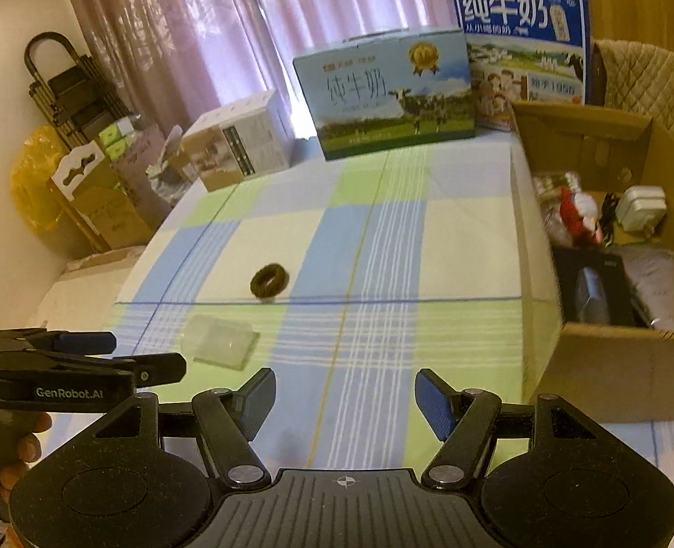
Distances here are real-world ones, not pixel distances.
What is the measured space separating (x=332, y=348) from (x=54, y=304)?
1512 millimetres

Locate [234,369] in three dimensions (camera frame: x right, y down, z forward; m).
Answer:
(-0.108, 0.099, 0.339)

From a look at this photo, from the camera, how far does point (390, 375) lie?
11.37 inches

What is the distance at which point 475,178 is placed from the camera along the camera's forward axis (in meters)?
0.454

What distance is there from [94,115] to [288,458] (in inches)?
78.56

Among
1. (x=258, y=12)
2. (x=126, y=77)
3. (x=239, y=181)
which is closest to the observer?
(x=239, y=181)

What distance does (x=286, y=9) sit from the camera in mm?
1104

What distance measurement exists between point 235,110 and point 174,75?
1.218 metres

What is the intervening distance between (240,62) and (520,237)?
1509 millimetres

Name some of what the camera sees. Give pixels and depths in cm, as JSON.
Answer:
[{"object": "open cardboard box", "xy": [621, 370], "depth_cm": 14.1}]

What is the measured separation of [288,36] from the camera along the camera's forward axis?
120.4 cm

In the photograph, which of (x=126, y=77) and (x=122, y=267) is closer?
(x=122, y=267)

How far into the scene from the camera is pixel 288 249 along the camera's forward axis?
0.452 metres

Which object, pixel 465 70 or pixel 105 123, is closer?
pixel 465 70

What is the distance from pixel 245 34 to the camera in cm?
119.8

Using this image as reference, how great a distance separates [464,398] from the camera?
0.301 feet

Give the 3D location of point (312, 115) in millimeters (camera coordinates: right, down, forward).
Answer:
(-42, -266, 530)

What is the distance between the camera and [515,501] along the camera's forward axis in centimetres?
4.3
